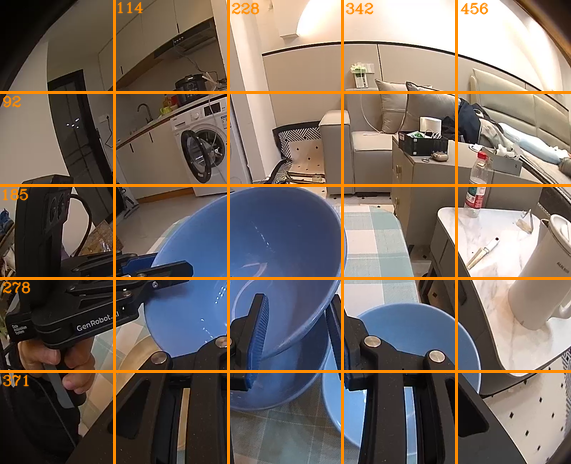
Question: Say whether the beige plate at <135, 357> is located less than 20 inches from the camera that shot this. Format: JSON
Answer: {"answer": true}

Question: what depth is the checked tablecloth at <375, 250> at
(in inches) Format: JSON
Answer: {"answer_in": 16.3}

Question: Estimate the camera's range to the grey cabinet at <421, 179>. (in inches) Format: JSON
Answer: {"answer_in": 25.6}

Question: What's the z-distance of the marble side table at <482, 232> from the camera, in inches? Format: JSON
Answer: {"answer_in": 19.7}

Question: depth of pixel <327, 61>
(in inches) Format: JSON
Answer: {"answer_in": 53.8}

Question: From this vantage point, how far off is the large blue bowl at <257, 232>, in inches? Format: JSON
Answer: {"answer_in": 8.7}

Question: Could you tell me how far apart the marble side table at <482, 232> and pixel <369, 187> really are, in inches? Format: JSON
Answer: {"answer_in": 36.5}

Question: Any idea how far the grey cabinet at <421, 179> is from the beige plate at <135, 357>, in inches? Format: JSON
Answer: {"answer_in": 36.2}

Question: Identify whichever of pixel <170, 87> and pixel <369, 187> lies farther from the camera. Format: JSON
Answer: {"answer": "pixel <170, 87>"}

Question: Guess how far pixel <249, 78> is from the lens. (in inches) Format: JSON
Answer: {"answer_in": 50.7}

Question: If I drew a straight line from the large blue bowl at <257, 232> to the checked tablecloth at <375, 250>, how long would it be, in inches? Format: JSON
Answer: {"answer_in": 10.9}

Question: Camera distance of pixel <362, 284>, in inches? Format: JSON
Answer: {"answer_in": 14.1}

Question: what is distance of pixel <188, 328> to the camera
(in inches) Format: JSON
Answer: {"answer_in": 6.0}

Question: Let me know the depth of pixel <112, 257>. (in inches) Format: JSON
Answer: {"answer_in": 6.1}

